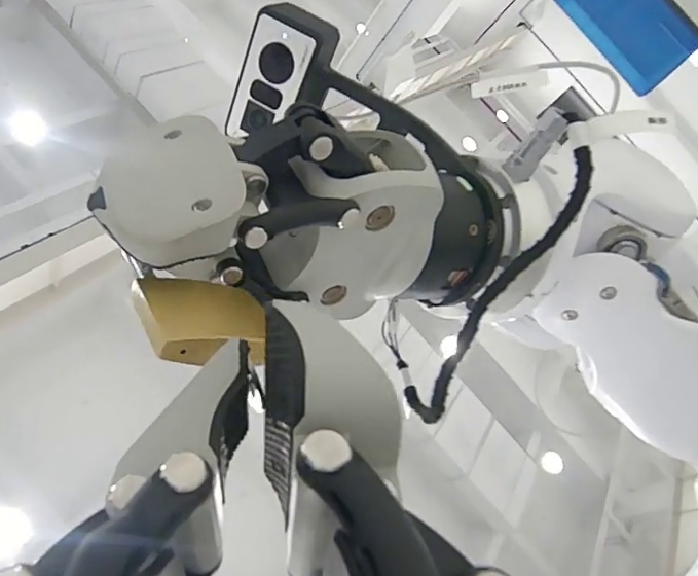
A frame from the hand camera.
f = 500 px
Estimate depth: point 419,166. 10 in
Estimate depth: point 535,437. 178 in
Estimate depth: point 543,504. 167 in
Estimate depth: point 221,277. 8 in
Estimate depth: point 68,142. 131 in
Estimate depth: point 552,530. 163 in
